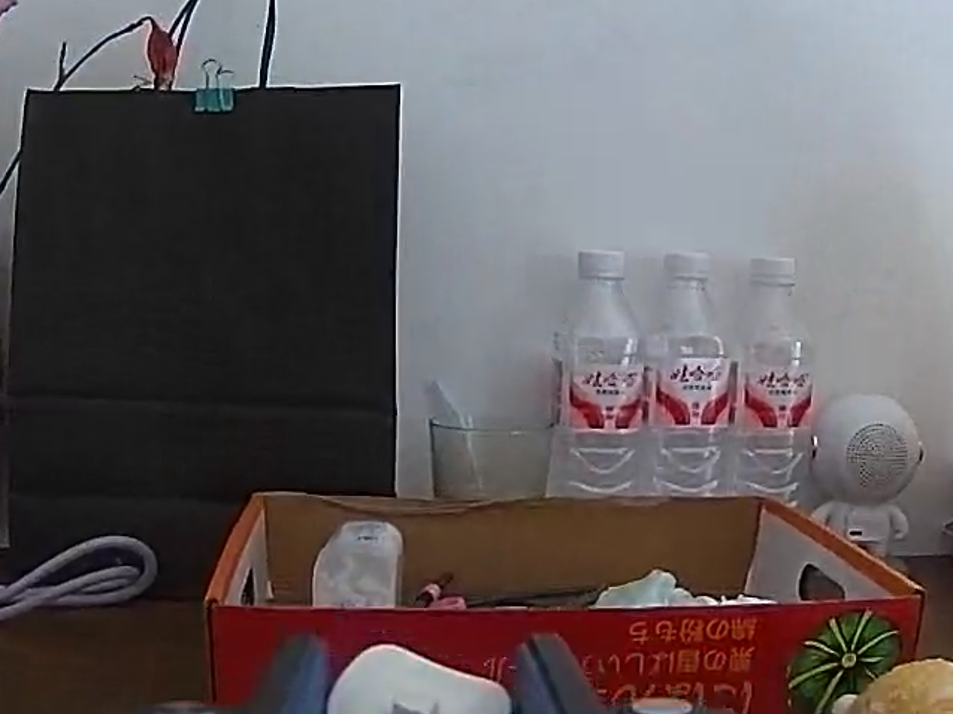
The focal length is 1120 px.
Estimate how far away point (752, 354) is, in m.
0.773
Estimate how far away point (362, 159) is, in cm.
68.1
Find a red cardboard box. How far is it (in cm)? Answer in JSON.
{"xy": [841, 617], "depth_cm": 47.9}
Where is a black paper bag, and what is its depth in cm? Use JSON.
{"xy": [202, 321], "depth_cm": 69.6}
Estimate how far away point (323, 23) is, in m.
0.785
